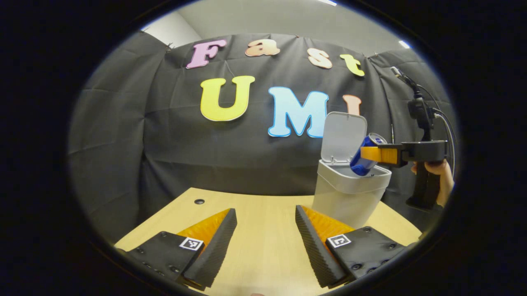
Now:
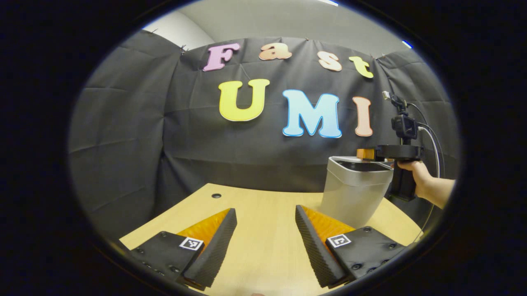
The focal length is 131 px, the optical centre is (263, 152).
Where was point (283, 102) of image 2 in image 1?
[269, 101]
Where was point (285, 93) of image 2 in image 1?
[271, 90]
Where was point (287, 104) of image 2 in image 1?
[273, 102]
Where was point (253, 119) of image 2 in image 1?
[236, 118]
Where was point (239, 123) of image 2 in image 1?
[221, 123]
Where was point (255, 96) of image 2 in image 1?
[238, 94]
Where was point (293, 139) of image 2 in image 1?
[279, 140]
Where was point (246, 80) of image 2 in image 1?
[230, 77]
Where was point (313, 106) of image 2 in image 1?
[301, 104]
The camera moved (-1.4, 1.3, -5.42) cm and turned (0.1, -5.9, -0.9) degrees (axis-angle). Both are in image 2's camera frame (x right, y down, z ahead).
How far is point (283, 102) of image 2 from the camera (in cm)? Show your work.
Match in image 1: (269, 101)
Lens distortion: too large to triangulate
Depth ~ 71.2 cm
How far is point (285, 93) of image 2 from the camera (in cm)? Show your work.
Match in image 1: (271, 90)
Lens distortion: too large to triangulate
Depth ~ 70.0 cm
